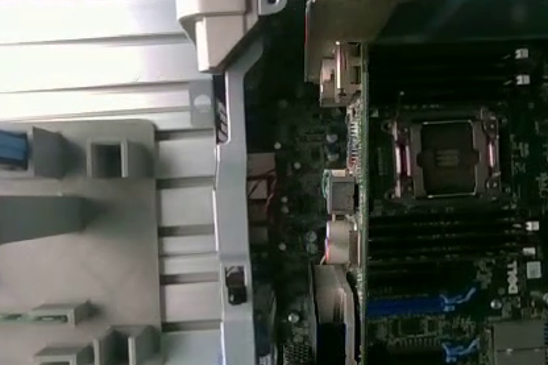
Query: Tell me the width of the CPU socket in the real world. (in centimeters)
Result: about 8.4 cm
